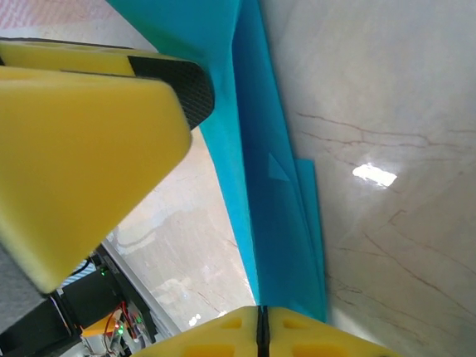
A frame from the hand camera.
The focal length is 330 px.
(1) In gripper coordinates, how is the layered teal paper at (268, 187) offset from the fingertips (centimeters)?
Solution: Right by 0.1 cm, up by 3.6 cm, forward by 1.5 cm
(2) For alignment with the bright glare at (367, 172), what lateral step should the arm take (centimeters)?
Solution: Right by 2.1 cm
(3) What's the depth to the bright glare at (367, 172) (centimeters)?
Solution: ~6.8 cm
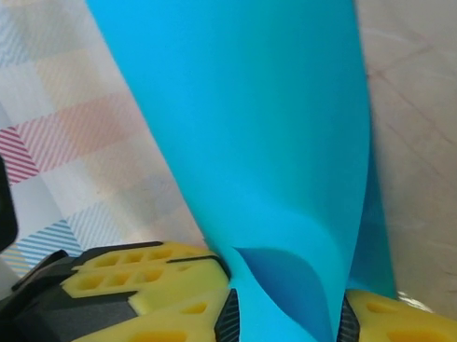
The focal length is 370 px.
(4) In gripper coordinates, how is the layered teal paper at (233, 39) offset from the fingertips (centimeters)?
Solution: Left by 1.3 cm, up by 6.1 cm, forward by 2.7 cm
